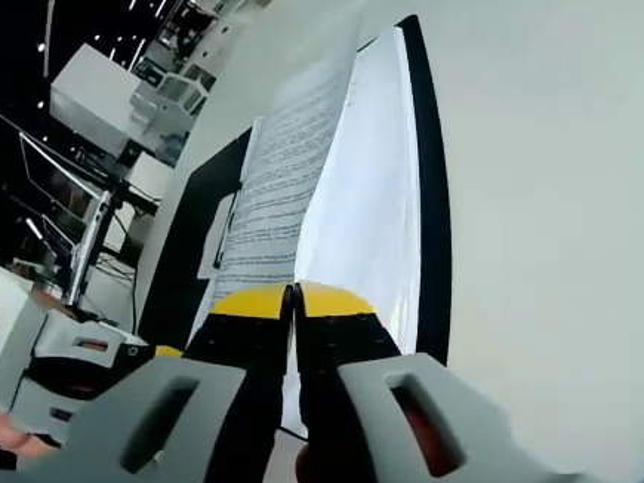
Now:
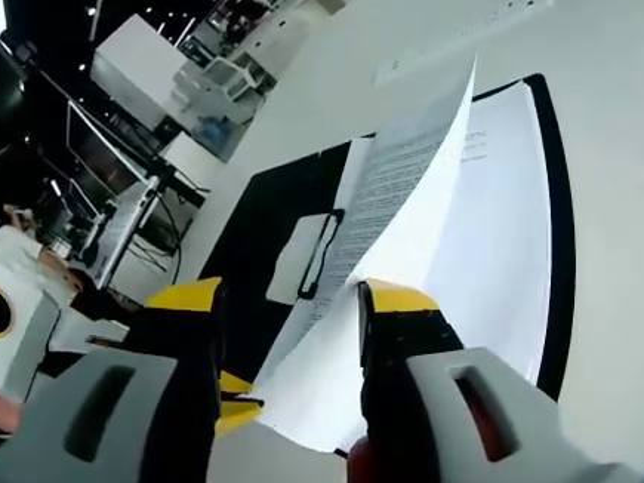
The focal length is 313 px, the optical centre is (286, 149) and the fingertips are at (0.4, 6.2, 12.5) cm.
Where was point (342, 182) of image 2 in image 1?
[246, 156]
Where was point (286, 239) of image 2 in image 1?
[211, 222]
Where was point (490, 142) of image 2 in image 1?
[360, 89]
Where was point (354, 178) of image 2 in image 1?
[252, 147]
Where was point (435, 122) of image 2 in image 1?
[321, 83]
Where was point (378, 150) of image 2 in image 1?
[268, 117]
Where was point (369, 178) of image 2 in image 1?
[260, 142]
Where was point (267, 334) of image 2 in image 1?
[191, 309]
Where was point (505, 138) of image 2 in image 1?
[376, 82]
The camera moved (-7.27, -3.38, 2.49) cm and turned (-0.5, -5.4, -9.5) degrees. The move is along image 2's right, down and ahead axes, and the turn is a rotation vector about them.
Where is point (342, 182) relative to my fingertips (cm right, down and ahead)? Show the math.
Match in image 1: (246, 156)
Lens distortion: small
With the camera's turn undone = (246, 156) rotated by (0.5, 5.4, 9.5) degrees = (275, 149)
Parallax in x = 275 - 342 = -67 px
Pixels from centre = 275 - 286 = -11 px
Depth = (focal length * move right - pixels from centre * move ahead) / parallax = (313 * (-7.27) - (-11) * 2.49) / (-67) = (-2275.51 - (-27.39)) / (-67) = -2248.12 / (-67) = 33.6 cm
Right of the camera ≈ 6.2 cm
Down from the camera ≈ 3.7 cm
From the fingertips = (right, down, depth) - fingertips = (6.2, 3.7, 33.6) - (0.4, 6.2, 12.5) = (5.8, -2.5, 21.1) cm
Would the fingertips close on that exact spot? no
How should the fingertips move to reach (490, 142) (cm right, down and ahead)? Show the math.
Match in image 1: (360, 89)
Lens distortion: too large to triangulate
Depth ≈ 21.6 cm
Right of the camera ≈ 16.6 cm
Down from the camera ≈ -0.5 cm
From the fingertips = (right, down, depth) - fingertips = (16.6, -0.5, 21.6) - (0.4, 6.2, 12.5) = (16.2, -6.7, 9.1) cm
Would the fingertips close on that exact spot? no
